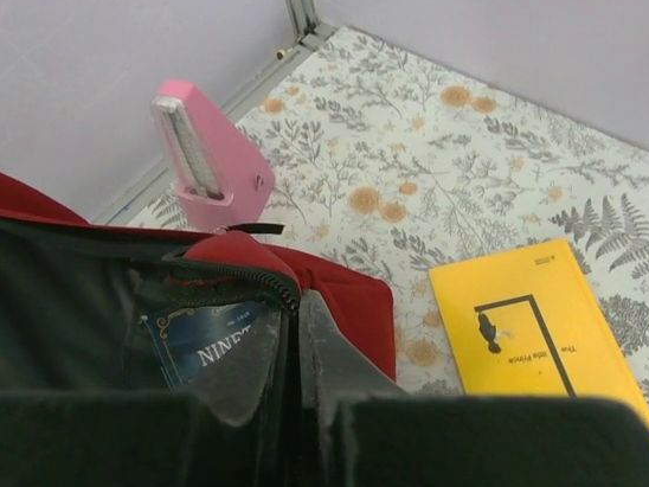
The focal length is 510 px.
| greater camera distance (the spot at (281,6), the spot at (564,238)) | The spot at (281,6) |
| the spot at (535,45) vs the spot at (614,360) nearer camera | The spot at (614,360) |
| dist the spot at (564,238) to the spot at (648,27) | 220 mm |
